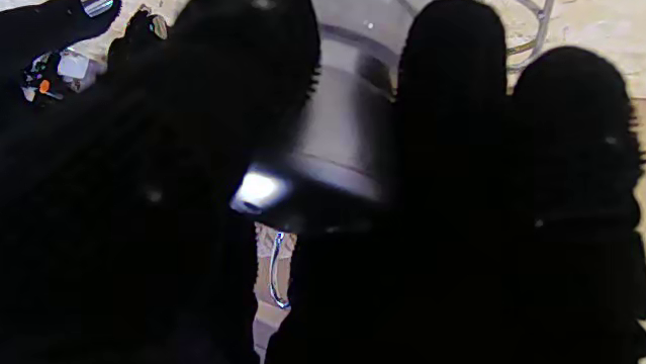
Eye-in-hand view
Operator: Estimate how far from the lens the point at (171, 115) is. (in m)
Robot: 0.069
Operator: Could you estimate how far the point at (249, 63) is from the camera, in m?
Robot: 0.082
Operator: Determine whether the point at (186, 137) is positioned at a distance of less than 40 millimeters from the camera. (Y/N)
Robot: N.
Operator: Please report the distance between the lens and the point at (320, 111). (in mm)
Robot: 108
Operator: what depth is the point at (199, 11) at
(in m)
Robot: 0.089
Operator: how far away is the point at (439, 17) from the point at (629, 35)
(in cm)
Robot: 26.4
